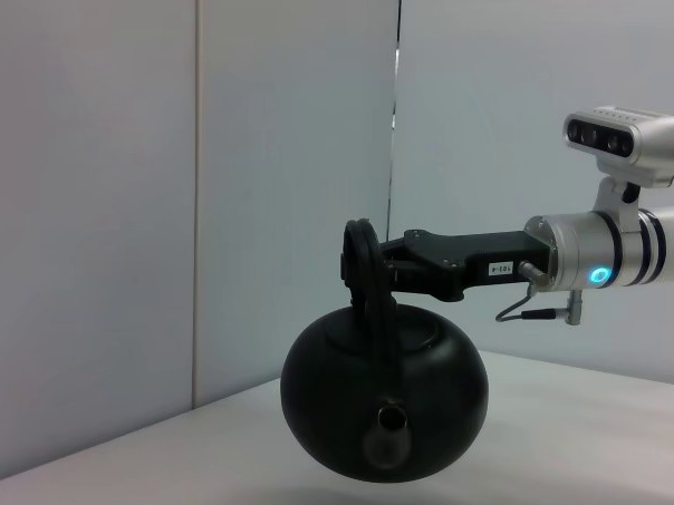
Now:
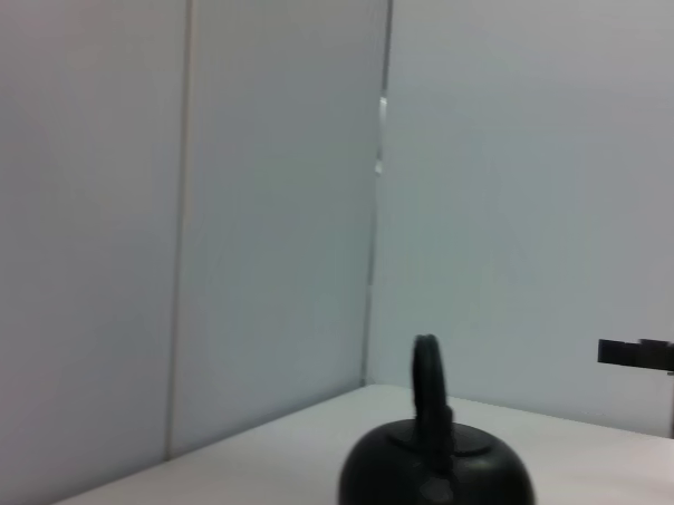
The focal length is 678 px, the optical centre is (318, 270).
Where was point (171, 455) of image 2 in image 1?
[196, 404]
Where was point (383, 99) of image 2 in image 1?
[396, 51]
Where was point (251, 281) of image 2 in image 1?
[267, 236]
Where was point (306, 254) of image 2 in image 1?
[321, 209]
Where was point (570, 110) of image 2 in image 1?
[587, 57]
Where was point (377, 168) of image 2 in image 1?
[392, 124]
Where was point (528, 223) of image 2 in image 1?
[544, 173]
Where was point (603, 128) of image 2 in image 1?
[620, 75]
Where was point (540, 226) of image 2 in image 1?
[556, 177]
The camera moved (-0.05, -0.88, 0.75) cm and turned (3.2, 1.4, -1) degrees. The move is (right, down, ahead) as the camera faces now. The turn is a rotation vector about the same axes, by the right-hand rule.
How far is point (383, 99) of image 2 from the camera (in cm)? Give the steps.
In image 1: (396, 51)
Lens distortion: small
With the camera's turn undone = (396, 51) rotated by (-3.2, -1.4, 1) degrees = (382, 94)
Parallax in y = 94 - 99 = -5 px, too small to triangulate
Depth by eye ≈ 97.9 cm
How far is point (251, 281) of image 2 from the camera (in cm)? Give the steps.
In image 1: (267, 236)
Lens distortion: small
With the camera's turn undone = (267, 236) rotated by (-3.2, -1.4, 1) degrees = (251, 273)
Parallax in y = 273 - 281 = -8 px, too small to triangulate
Depth by eye ≈ 74.3 cm
